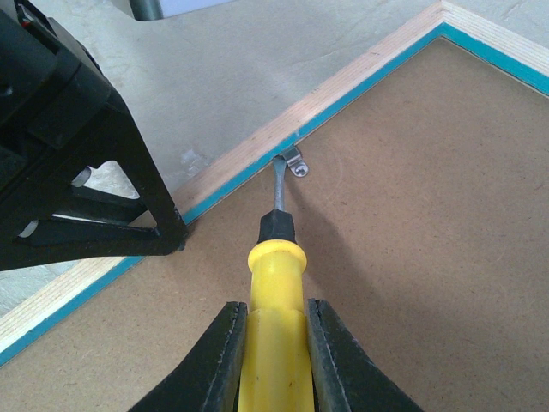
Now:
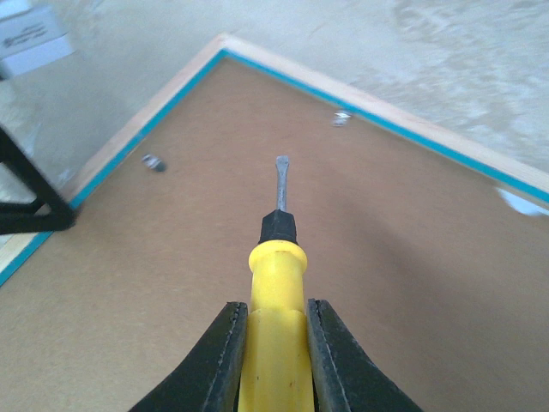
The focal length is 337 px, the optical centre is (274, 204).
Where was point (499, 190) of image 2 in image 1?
out of view
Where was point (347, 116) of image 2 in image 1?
out of view
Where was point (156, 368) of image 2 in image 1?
out of view
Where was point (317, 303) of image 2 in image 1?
on the gripper
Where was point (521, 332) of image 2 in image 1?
out of view
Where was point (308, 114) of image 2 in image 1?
[512, 135]
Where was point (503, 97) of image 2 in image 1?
out of view
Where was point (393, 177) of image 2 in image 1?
out of view
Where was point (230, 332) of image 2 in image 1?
on the gripper
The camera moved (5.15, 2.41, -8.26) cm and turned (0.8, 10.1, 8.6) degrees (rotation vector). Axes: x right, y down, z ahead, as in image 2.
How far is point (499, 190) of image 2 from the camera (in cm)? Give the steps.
Match in image 1: out of view, so can't triangulate
Estimated depth ≈ 22.2 cm
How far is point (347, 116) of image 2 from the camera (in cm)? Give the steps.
Match in image 1: out of view, so can't triangulate
Estimated depth ≈ 25.3 cm
